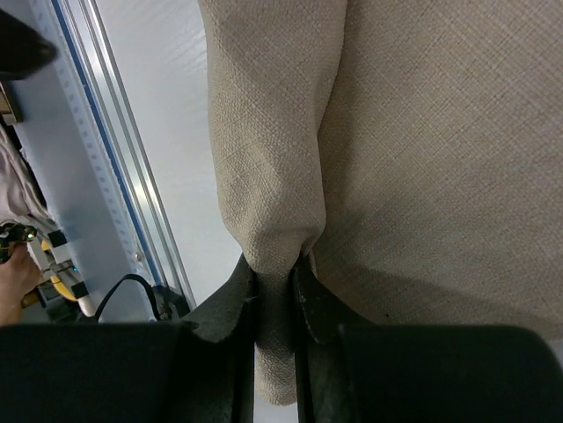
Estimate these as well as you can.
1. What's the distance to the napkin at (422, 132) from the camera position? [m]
Its depth is about 0.093 m.
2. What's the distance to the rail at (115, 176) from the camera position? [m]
Its depth is about 0.294 m.
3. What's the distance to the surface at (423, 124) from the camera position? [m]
Its depth is about 0.092 m.
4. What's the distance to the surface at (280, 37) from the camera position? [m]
Its depth is about 0.089 m.
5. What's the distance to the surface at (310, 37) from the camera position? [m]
Its depth is about 0.090 m.
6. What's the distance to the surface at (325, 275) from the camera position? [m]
Its depth is about 0.141 m.
